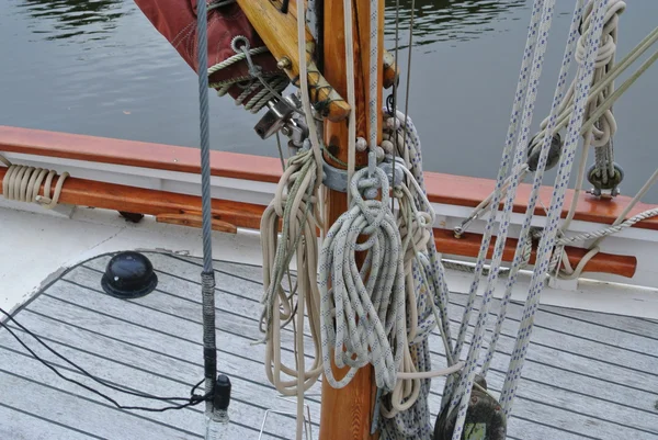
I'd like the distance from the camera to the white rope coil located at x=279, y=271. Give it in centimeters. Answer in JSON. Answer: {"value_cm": 195.8}
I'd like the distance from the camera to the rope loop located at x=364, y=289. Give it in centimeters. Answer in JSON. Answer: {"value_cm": 189.2}
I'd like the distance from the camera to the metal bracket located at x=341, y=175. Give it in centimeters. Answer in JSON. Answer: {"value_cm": 190.2}
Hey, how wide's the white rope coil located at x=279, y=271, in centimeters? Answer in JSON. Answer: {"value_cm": 10.6}
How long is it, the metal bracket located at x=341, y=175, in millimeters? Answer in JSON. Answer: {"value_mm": 163}
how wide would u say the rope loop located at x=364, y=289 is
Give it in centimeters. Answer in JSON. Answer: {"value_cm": 16.1}
